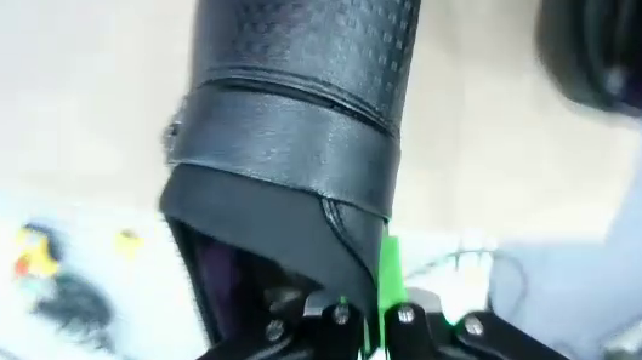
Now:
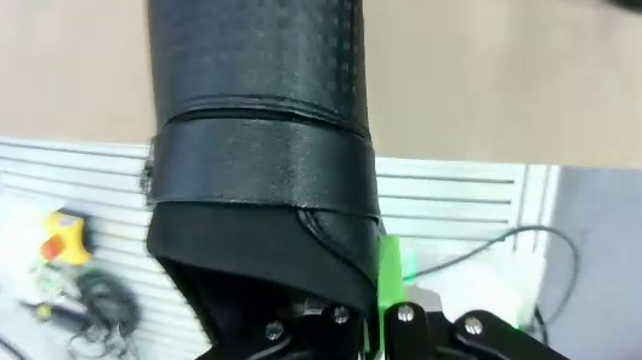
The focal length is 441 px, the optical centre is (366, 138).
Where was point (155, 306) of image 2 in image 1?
[125, 304]
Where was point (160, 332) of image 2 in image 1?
[131, 329]
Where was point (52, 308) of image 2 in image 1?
[38, 305]
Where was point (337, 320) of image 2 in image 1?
on the gripper
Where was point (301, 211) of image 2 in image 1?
moved
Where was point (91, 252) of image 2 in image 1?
[59, 260]
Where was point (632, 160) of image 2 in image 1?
[571, 232]
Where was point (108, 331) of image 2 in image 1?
[88, 326]
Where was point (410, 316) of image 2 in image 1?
on the gripper
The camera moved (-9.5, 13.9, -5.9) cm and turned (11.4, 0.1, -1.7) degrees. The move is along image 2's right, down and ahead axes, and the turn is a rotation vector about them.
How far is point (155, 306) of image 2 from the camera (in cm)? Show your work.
Match in image 1: (125, 304)
Lens distortion: too large to triangulate
Depth: about 71.2 cm
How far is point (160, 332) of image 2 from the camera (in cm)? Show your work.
Match in image 1: (131, 329)
Lens distortion: too large to triangulate
Depth: about 73.5 cm
